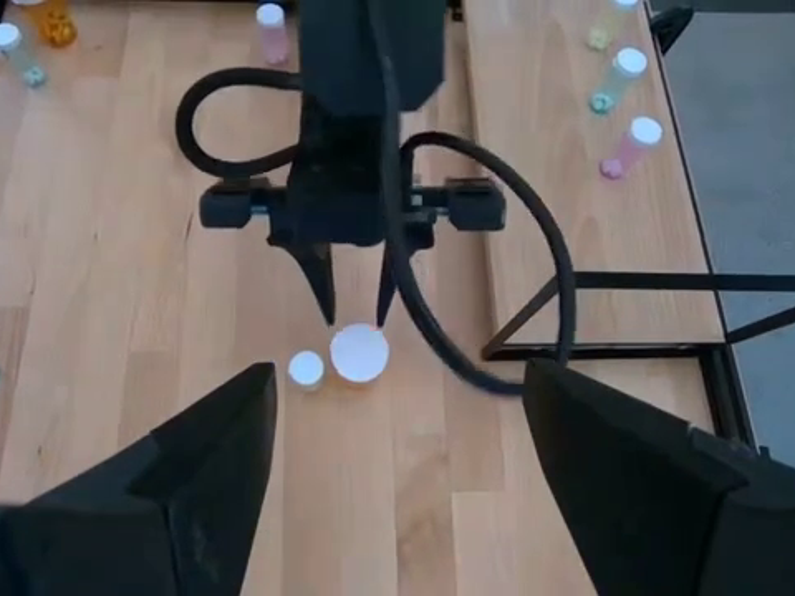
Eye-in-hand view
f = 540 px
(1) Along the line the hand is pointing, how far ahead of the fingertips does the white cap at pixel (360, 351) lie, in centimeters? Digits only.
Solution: 27.7
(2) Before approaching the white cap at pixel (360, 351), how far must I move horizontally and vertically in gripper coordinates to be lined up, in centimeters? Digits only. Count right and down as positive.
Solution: -0.7, 13.4
